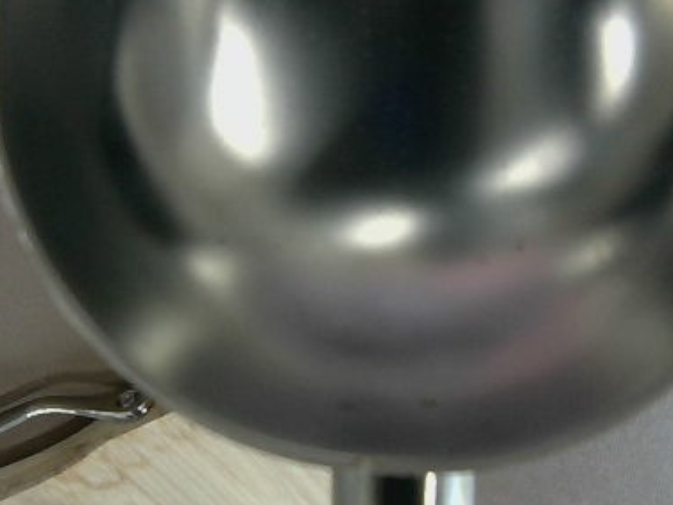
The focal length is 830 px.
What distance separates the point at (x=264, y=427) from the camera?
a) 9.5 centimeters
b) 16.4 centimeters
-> a)
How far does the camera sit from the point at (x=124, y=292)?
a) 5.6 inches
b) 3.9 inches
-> b)
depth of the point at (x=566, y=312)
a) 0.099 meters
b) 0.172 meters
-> a)
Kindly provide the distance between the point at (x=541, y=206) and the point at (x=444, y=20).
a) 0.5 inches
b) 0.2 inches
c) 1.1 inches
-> c)
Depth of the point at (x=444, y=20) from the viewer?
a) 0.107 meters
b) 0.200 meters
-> a)
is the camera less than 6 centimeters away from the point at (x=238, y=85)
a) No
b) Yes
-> a)
